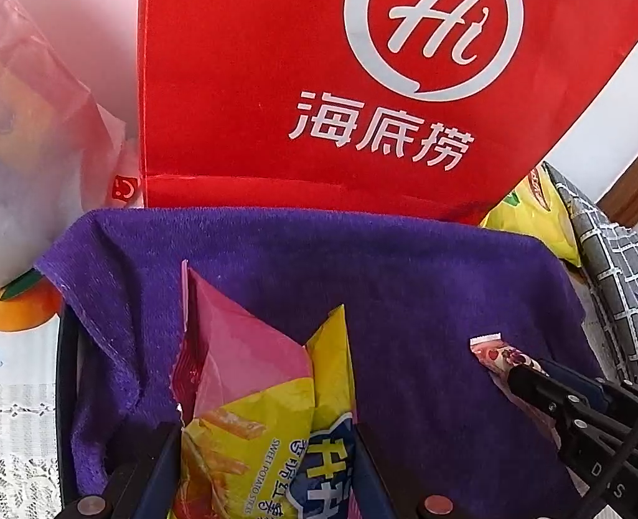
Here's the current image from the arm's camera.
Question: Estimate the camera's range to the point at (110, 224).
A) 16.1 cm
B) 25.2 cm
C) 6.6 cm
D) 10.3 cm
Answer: A)

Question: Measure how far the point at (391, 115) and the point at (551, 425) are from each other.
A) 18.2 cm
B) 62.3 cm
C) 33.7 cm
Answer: A)

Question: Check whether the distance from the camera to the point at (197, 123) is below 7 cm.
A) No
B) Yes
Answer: A)

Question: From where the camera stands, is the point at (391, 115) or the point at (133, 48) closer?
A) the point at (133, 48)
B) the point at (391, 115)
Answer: B)

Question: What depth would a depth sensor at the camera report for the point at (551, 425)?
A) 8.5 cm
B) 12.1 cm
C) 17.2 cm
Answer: C)

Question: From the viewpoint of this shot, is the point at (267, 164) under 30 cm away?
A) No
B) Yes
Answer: B)

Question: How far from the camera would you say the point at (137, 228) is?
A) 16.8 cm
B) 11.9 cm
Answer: A)

